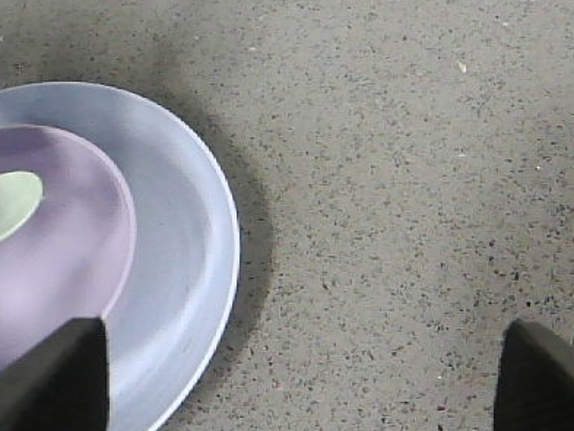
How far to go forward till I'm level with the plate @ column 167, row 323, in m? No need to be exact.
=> ~0.21m.
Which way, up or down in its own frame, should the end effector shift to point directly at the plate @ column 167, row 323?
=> Down.
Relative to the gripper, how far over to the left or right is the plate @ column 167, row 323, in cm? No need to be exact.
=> 7cm left.
